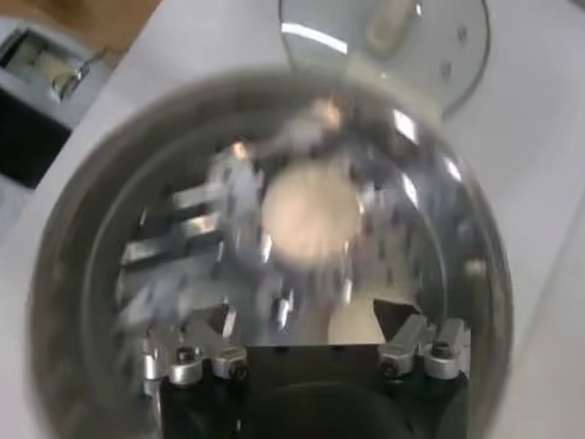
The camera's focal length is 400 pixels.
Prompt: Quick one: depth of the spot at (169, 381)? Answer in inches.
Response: Approx. 5.7 in

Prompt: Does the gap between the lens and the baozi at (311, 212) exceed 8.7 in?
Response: Yes

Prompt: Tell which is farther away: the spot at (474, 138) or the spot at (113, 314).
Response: The spot at (474, 138)

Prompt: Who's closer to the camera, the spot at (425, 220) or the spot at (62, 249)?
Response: The spot at (62, 249)

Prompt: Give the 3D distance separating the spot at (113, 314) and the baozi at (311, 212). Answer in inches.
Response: Approx. 6.5 in

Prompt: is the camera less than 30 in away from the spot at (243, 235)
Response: Yes

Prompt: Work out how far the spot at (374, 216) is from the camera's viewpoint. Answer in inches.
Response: Approx. 12.8 in

